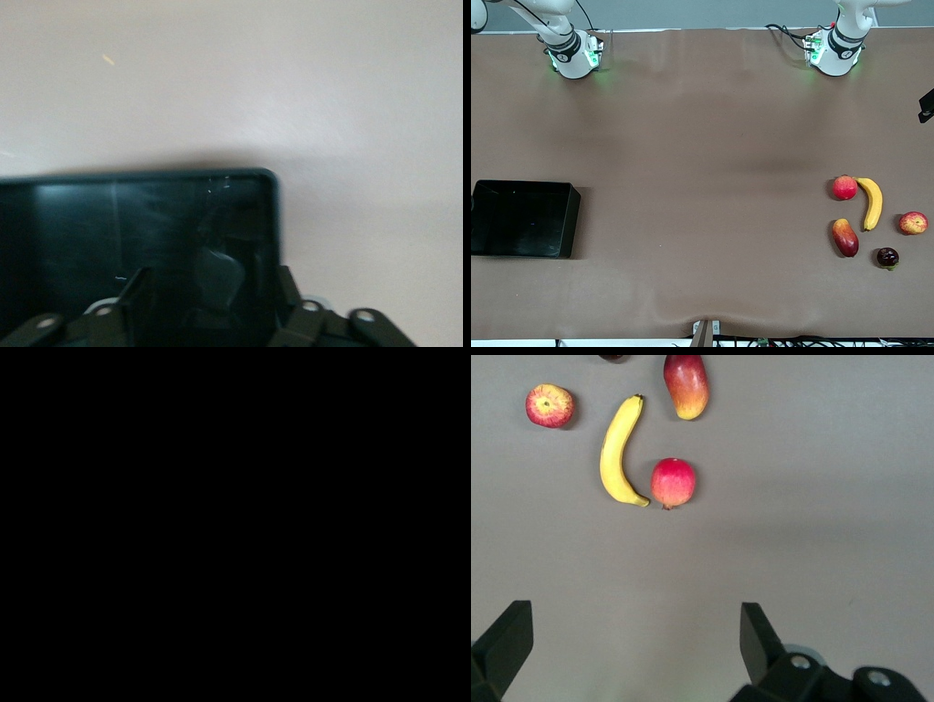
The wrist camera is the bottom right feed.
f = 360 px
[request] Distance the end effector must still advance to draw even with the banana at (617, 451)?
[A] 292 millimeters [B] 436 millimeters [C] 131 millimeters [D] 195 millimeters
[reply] [B] 436 millimeters
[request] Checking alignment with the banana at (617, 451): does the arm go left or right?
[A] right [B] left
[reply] [B] left
